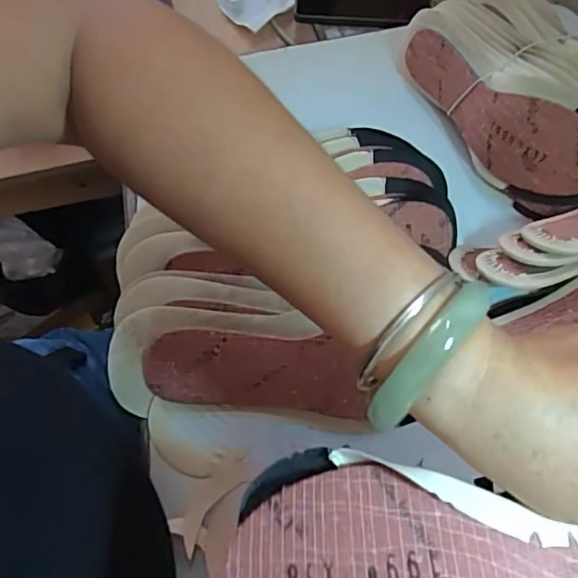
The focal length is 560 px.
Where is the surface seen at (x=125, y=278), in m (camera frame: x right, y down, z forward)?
(-0.124, -0.012, 0.442)

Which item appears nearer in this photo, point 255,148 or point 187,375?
point 255,148

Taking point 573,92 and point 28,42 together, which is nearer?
point 28,42

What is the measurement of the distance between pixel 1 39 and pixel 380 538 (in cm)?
23.2

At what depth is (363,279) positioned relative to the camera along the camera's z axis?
0.209 metres

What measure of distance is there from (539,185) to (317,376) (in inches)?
9.42

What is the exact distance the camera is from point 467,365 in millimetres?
204

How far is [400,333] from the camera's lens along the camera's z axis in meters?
0.210

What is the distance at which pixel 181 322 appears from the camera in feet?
1.381

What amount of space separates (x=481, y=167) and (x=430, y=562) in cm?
36.0

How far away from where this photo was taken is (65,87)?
0.231 metres

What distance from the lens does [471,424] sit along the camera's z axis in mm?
202

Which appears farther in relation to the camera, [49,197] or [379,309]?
[49,197]

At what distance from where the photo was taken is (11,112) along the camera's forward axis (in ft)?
0.737

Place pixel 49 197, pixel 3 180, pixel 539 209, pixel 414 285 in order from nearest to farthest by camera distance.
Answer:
pixel 414 285, pixel 539 209, pixel 3 180, pixel 49 197

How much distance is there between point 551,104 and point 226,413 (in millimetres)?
341

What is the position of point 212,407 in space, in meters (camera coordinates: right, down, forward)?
(-0.053, 0.081, 0.428)

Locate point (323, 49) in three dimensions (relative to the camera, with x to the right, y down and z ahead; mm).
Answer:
(38, -268, 586)

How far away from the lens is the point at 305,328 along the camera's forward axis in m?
0.404

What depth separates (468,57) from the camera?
0.472 m

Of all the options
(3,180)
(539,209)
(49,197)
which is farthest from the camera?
(49,197)

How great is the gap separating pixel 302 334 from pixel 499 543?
0.716 ft

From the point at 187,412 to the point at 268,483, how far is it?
0.644ft
